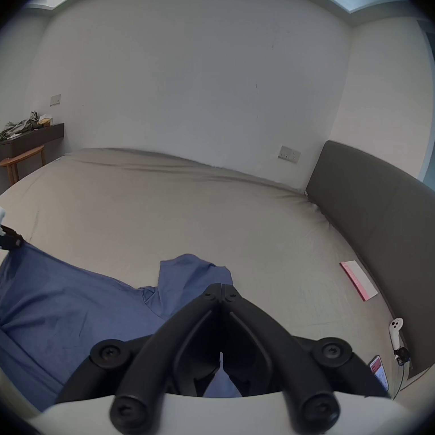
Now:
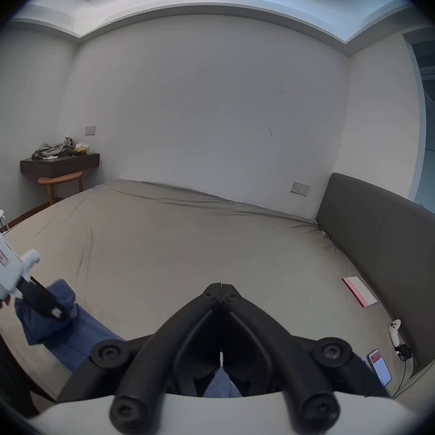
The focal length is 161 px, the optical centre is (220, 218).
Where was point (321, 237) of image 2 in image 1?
[313, 211]
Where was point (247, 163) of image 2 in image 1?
[228, 122]
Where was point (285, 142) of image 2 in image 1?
[274, 101]
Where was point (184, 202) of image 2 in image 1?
[151, 168]
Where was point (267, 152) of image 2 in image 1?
[253, 110]
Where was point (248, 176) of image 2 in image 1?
[229, 137]
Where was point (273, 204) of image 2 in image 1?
[258, 170]
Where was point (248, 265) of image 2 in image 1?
[224, 247]
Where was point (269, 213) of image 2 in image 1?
[253, 181]
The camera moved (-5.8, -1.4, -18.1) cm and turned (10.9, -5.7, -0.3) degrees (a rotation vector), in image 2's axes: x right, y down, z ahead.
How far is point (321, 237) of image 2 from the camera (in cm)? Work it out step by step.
Match in image 1: (313, 211)
Lens distortion: too large to triangulate
Depth by eye ≈ 106.5 cm
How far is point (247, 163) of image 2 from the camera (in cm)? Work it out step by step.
Match in image 1: (228, 122)
Lens distortion: too large to triangulate
Depth by eye ≈ 127.7 cm
